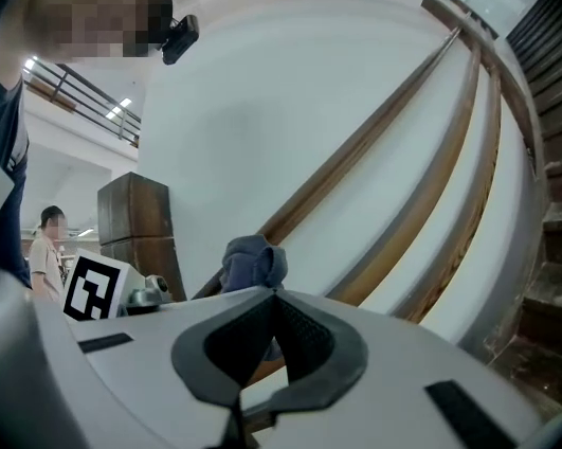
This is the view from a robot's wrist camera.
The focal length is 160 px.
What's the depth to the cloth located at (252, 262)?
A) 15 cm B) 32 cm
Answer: A)
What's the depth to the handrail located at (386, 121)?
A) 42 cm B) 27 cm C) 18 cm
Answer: B)
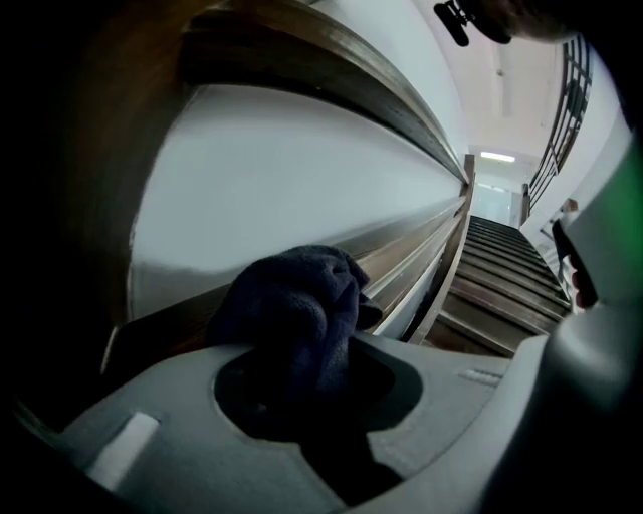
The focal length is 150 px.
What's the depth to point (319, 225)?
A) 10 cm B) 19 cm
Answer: B)
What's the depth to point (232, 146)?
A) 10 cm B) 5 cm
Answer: A)
